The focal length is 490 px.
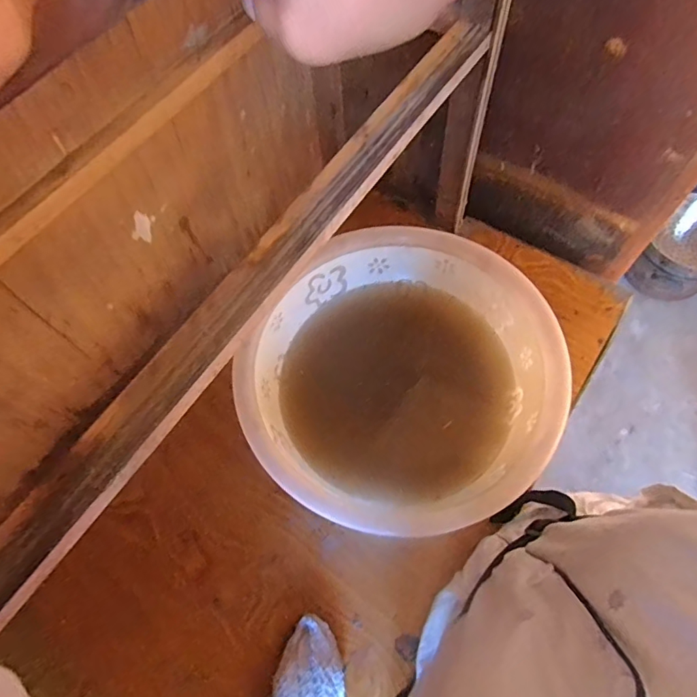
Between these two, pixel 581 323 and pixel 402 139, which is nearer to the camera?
pixel 402 139

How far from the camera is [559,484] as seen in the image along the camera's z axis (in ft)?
4.560

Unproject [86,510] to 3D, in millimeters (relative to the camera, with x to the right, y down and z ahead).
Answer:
(-171, 106, 320)

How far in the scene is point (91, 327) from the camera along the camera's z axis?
0.584m

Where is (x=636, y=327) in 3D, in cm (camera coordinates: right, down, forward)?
(101.6, -7.3, 173.0)

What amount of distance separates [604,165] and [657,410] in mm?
1153

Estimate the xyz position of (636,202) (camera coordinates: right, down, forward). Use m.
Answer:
(0.391, -0.198, 0.665)

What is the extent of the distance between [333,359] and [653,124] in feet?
1.549

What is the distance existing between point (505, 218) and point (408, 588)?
22.93 inches

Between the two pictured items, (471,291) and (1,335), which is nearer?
(1,335)

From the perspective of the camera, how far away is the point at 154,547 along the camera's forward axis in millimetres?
616

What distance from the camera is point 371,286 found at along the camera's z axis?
683 mm

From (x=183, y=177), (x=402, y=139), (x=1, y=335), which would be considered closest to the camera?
(x=402, y=139)

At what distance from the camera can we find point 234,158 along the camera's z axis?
66.8cm

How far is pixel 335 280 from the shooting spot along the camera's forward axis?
2.161 feet

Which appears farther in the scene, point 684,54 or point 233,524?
point 233,524

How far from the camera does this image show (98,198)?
1.671ft

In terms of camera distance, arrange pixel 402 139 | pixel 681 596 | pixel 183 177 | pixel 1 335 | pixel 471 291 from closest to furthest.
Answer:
pixel 681 596
pixel 402 139
pixel 1 335
pixel 183 177
pixel 471 291

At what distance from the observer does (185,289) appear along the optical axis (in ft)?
2.283

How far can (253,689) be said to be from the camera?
551 millimetres

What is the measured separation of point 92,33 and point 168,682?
2.031 ft

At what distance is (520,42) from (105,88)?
18.49 inches

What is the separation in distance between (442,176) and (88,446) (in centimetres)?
57.9
